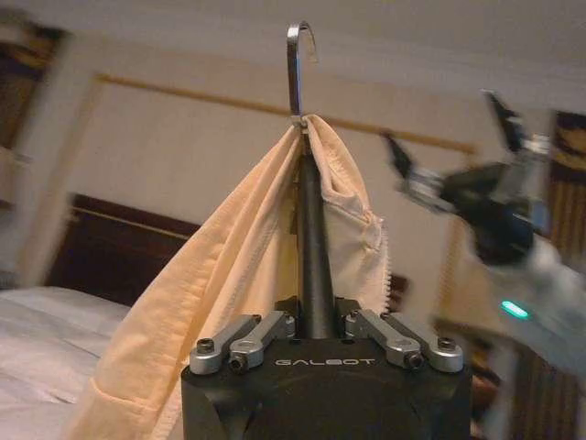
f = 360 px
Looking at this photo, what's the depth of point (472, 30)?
1.88 m.
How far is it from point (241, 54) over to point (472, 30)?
1.34 m.
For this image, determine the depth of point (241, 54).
2.29 m.
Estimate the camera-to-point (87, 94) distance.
2.39 m.
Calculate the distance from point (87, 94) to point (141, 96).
0.39 m.
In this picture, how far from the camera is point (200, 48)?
2.34 m.
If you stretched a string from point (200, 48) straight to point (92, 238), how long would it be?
1.38 m.
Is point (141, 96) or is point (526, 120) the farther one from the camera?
Point (141, 96).
